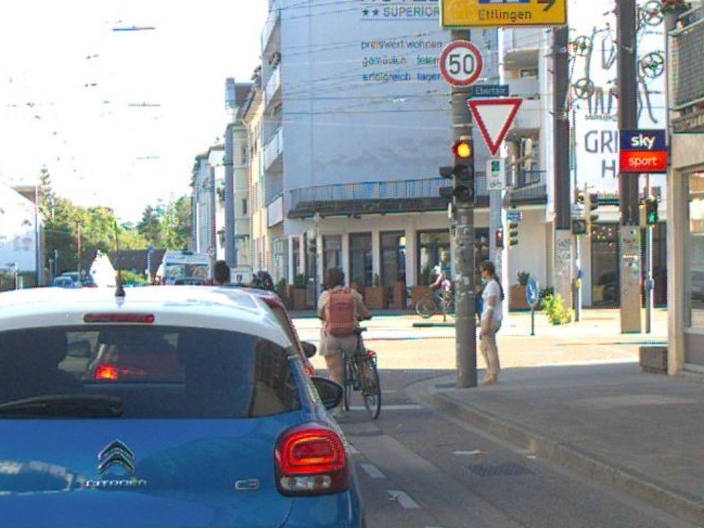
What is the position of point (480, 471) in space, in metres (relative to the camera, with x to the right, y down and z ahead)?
(1.05, 1.62, 14.41)

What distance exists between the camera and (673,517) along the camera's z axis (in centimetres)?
1122

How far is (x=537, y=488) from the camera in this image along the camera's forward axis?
1284 cm

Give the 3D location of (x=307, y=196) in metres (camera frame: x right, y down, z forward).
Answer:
(-1.89, -2.69, 74.16)

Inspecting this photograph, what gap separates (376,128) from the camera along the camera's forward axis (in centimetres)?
7432

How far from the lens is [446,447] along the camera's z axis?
53.7 feet

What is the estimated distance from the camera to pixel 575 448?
1463cm

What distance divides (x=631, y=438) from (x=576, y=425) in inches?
56.9

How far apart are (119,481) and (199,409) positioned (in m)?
0.33

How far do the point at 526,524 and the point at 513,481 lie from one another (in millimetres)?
2166

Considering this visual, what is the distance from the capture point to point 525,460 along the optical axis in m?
15.1

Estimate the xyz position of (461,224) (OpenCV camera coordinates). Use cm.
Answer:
(433, -146, 6914)

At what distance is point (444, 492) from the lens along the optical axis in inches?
516

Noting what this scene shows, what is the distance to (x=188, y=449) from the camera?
18.3 ft

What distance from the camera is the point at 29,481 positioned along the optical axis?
556 centimetres
